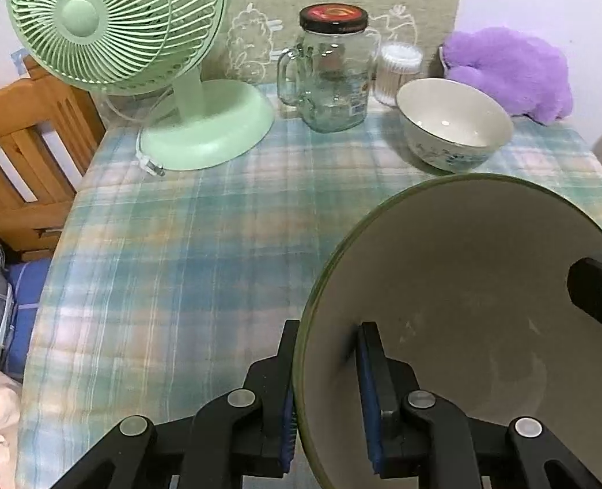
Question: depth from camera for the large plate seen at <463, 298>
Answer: 5.1 inches.

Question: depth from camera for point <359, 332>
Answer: 4.2 inches.

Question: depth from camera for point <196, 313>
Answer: 11.0 inches.

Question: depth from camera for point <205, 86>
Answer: 17.3 inches.

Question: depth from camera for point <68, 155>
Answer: 21.1 inches.

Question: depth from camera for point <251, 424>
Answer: 2.9 inches.

